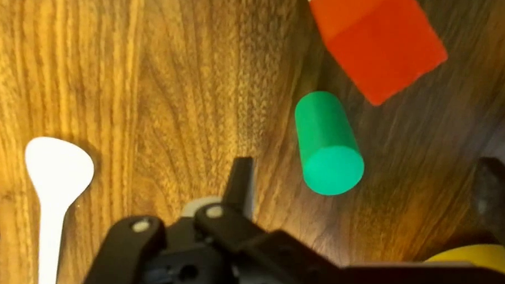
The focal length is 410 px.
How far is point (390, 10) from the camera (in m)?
0.12
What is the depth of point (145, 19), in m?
0.21
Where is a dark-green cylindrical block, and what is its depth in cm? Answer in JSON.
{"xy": [331, 158], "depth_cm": 18.4}
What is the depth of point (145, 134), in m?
0.24
